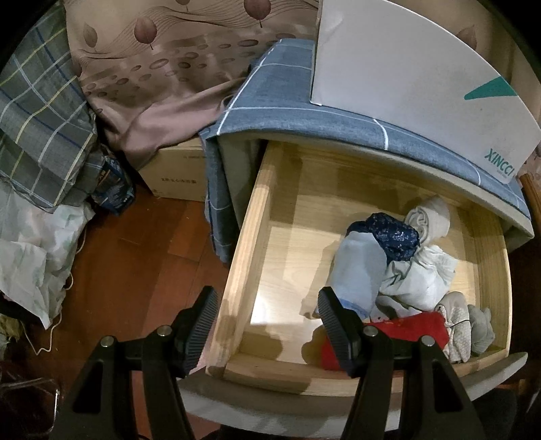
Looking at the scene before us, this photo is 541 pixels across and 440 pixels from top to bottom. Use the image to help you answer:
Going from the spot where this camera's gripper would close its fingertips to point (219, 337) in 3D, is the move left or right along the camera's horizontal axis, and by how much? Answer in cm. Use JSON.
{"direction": "left", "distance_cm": 3.5}

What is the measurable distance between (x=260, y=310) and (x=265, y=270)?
0.05 m

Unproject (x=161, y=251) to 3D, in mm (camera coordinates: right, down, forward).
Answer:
(-326, 58, 583)

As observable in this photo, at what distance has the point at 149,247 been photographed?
1.934 feet

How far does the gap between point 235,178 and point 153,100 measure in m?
0.51

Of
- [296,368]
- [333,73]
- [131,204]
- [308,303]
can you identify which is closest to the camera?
[333,73]

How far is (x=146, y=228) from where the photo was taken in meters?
0.62

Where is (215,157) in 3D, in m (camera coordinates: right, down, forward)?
(-0.046, -0.066, 0.171)

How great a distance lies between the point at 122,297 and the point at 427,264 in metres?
0.74

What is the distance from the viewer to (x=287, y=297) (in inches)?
8.78

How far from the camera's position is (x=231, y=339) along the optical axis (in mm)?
142

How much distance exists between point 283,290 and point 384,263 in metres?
0.12

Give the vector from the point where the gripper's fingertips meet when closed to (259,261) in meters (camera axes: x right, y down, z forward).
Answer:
(-0.008, -0.006, 0.082)

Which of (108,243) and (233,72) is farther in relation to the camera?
(108,243)

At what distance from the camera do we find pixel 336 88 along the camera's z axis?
0.14 meters

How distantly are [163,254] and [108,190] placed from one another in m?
0.31

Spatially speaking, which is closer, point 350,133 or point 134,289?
point 350,133

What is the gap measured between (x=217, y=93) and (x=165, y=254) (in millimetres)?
479

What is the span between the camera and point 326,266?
0.24 meters

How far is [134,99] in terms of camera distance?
0.43 m

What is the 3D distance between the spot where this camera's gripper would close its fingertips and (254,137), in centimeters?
10.9

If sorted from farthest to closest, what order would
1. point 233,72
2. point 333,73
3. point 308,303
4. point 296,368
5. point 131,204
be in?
point 131,204, point 233,72, point 308,303, point 296,368, point 333,73

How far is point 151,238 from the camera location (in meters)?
0.60

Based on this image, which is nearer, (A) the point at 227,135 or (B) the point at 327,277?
(A) the point at 227,135

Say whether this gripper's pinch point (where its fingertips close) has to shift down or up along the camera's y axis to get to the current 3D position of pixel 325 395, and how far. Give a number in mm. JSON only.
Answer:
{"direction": "down", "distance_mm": 89}

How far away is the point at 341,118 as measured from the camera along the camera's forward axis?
13.9cm

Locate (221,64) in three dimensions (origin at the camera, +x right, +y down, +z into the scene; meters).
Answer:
(-0.110, -0.403, 0.372)
